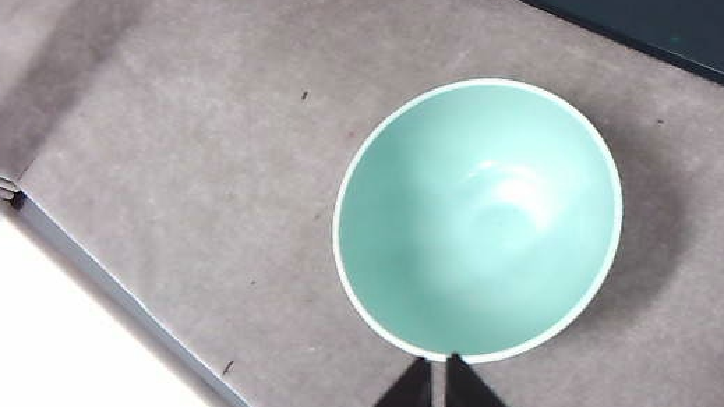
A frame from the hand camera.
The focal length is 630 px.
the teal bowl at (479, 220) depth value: 30.3 cm.
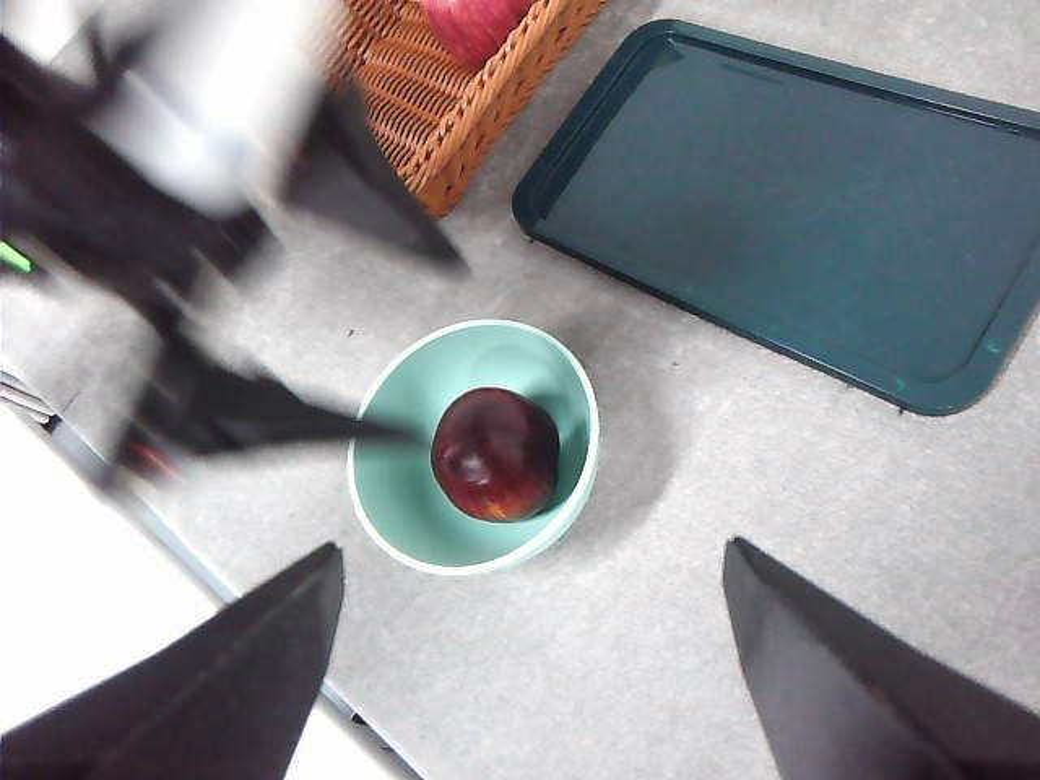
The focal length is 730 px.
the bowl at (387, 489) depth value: 33.5 cm.
